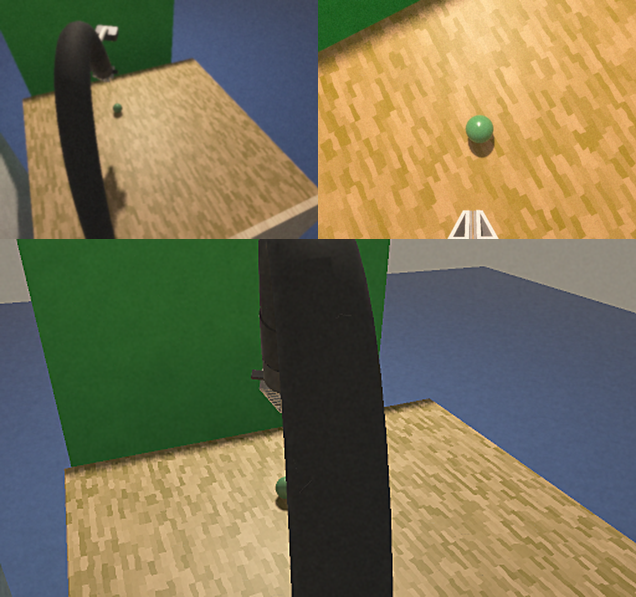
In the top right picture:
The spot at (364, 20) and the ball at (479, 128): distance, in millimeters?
About 637 millimeters

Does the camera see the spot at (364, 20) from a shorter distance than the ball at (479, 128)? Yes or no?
No

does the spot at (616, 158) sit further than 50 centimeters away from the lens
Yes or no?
No

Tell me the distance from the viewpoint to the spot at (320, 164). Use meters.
About 0.357 meters

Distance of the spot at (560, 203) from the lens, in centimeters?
About 33.1 centimeters

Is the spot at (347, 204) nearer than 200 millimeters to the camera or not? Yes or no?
No

